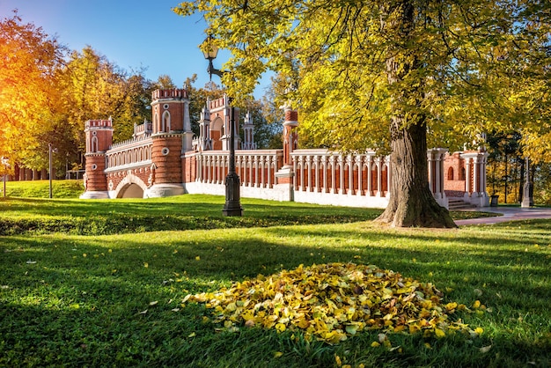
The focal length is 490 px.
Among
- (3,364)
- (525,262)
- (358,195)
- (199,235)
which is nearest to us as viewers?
(3,364)

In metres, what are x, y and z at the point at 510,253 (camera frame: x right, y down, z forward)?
(3.35, 0.98, 7.03)

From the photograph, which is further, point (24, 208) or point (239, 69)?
point (24, 208)

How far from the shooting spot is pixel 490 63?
8.52 metres

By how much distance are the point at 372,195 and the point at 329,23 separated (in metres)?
9.48

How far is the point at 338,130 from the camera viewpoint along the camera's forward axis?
11.2 m

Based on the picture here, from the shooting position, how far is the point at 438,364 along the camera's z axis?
10.8ft

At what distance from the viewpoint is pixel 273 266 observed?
616cm

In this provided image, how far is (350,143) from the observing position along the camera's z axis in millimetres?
11695

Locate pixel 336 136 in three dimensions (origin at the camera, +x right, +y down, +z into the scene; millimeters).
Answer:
(1400, -1098, 11305)

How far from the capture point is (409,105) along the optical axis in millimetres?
8703

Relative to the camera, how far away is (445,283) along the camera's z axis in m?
5.09

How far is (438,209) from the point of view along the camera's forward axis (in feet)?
35.5

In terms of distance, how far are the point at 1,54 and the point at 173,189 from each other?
16.5 meters

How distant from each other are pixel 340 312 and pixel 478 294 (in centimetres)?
151

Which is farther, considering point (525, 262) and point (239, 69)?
point (239, 69)

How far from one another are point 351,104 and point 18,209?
32.5ft

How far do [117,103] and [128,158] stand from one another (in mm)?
13381

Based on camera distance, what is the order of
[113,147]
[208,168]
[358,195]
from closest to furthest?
[358,195], [208,168], [113,147]

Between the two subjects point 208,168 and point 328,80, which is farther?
point 208,168

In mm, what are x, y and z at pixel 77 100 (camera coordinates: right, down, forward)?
(-19901, -8377, 49750)

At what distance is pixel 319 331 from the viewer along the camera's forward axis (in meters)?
3.77

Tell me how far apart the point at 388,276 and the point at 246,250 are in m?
2.86
